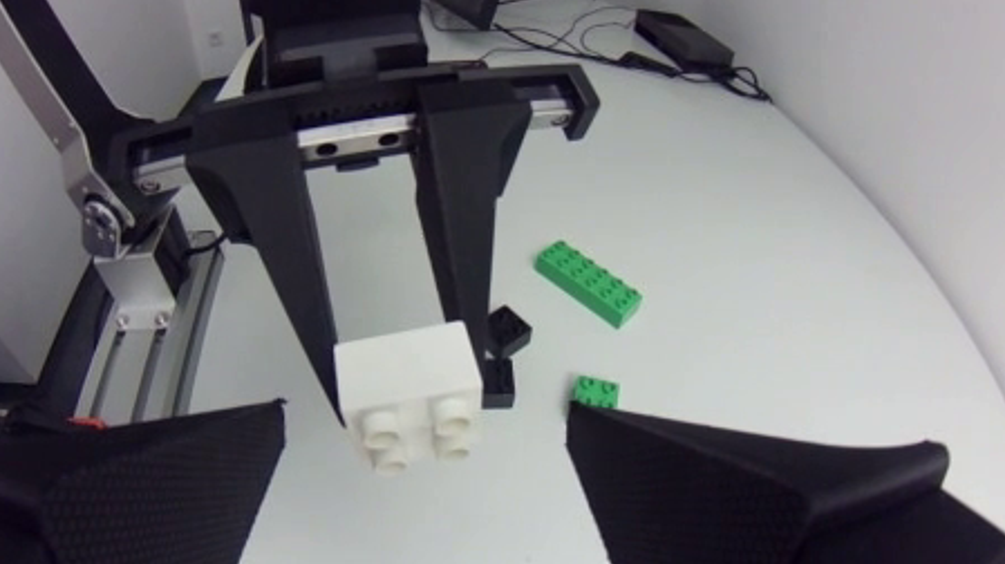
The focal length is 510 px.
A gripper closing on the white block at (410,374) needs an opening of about 3 cm.
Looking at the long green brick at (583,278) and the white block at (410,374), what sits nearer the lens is the white block.
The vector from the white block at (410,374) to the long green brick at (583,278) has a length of 34 cm.
